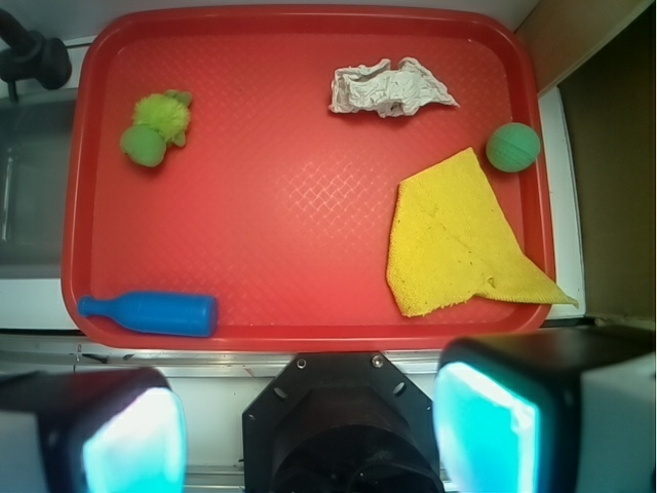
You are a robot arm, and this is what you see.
the depth at the yellow terry cloth?
[1] 291 mm [2] 192 mm
=> [1] 291 mm
Can you estimate how wide the small teal-green dimpled ball actually is?
[1] 30 mm [2] 44 mm
=> [2] 44 mm
How far do you reckon the yellow terry cloth seen at (x=452, y=241) is from the shallow red plastic tray seen at (x=287, y=257)?
[1] 1052 mm [2] 540 mm [3] 278 mm [4] 143 mm
=> [4] 143 mm
